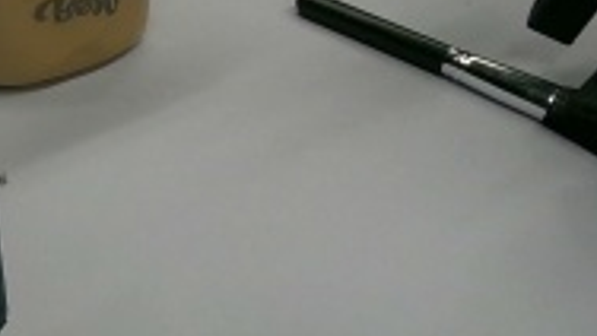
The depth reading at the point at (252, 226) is 21.3 cm.
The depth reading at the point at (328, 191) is 23.2 cm.
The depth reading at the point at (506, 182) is 25.0 cm.
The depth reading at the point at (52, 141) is 22.8 cm.
